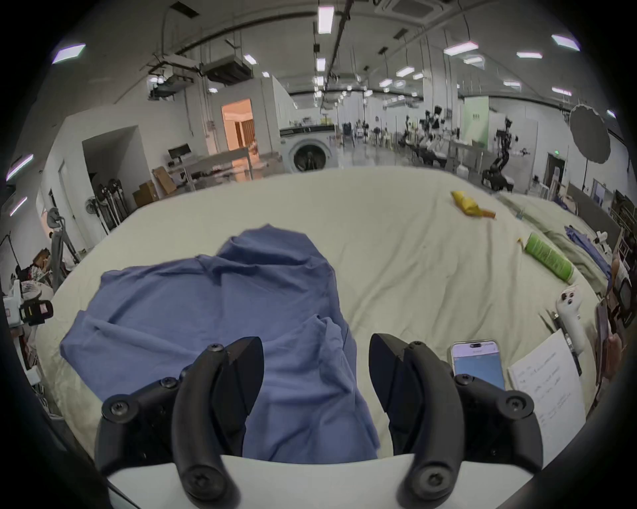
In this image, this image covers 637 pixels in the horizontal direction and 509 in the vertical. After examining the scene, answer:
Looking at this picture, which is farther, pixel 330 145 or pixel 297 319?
pixel 330 145

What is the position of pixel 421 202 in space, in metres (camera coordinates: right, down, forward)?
(0.294, -0.152, 0.477)

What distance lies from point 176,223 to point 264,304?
56.3 centimetres

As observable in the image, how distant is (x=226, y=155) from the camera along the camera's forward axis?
1595 mm

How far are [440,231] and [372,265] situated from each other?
0.660ft

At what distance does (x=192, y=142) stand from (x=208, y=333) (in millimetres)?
7375

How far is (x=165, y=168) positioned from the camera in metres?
4.039

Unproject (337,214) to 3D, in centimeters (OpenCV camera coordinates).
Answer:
(4.6, -9.9, 44.7)

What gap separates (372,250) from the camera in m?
0.326

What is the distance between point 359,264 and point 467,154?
6.338 m

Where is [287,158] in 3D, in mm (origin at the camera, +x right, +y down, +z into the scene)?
(-336, -1044, 1859)

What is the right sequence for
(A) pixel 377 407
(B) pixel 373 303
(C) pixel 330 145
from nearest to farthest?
(A) pixel 377 407
(B) pixel 373 303
(C) pixel 330 145

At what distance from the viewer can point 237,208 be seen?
559 millimetres

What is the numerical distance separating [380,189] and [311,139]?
1.535m

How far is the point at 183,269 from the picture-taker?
30.8 cm

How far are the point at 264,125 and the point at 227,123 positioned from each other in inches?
57.75

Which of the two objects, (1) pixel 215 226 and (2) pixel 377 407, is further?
(1) pixel 215 226

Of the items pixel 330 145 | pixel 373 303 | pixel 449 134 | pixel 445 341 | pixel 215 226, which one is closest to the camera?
pixel 445 341

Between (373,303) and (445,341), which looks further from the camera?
(373,303)

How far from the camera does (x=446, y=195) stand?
523mm

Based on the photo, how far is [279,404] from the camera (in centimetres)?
14.1

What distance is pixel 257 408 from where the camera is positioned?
0.137 m

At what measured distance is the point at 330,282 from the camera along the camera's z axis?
24.7cm
